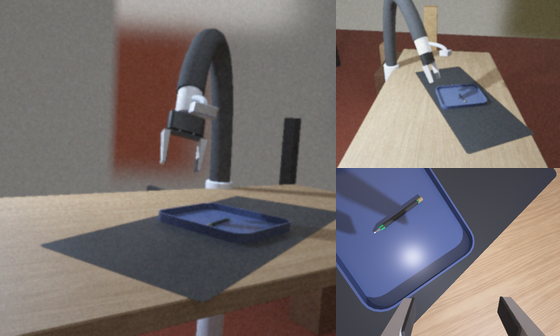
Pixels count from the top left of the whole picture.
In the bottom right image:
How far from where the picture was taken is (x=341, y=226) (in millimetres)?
190

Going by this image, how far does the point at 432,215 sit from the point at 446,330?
18.9cm

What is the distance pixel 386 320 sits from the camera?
193 millimetres

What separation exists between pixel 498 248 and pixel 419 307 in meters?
0.173

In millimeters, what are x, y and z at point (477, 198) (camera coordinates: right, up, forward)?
(56, 101, 248)

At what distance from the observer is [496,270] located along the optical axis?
0.242m

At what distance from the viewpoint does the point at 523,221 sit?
267 millimetres

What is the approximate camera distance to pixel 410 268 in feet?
0.674

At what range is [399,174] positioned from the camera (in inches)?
8.52

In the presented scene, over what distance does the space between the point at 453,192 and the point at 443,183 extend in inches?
0.97

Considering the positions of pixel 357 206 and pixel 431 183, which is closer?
pixel 357 206

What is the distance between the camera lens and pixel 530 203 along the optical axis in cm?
27.6

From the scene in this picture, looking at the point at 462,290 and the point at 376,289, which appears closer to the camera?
the point at 376,289

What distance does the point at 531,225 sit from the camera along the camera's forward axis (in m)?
0.271

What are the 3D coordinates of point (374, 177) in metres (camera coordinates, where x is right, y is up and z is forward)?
(-0.116, 0.117, 0.207)

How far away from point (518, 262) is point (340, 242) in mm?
298
